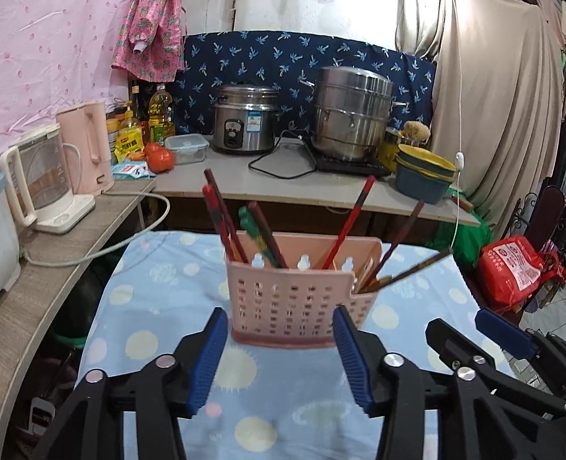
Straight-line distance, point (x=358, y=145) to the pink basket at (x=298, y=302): sixty-eight centimetres.
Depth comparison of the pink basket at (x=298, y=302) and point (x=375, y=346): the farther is the pink basket at (x=298, y=302).
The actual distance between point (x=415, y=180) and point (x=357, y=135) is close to twenty-four centimetres.
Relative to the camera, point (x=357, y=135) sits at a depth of seventy-eight centimetres.
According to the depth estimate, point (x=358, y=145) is eighty centimetres from the camera.
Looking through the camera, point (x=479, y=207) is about one hundred twelve centimetres away.
